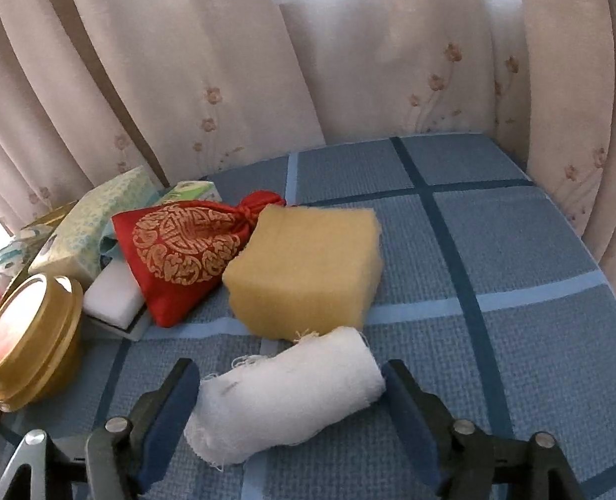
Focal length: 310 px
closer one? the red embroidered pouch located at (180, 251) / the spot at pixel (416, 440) The spot at pixel (416, 440).
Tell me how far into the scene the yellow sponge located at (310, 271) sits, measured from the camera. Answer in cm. 12 cm.
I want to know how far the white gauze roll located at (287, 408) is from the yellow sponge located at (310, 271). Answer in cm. 6 cm.
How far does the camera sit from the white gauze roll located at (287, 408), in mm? 92 mm.
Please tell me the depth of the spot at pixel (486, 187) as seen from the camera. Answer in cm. 21 cm.
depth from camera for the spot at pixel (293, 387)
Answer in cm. 9 cm.
